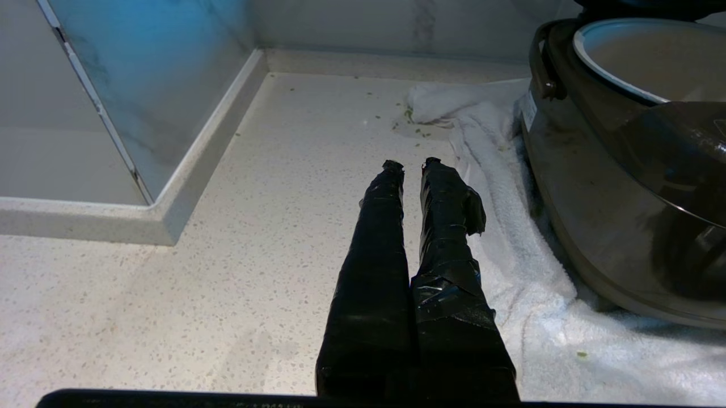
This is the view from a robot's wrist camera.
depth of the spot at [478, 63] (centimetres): 63
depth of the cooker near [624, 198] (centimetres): 26
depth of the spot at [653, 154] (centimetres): 24
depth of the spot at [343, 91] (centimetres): 62
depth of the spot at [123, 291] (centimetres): 34
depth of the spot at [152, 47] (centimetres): 34
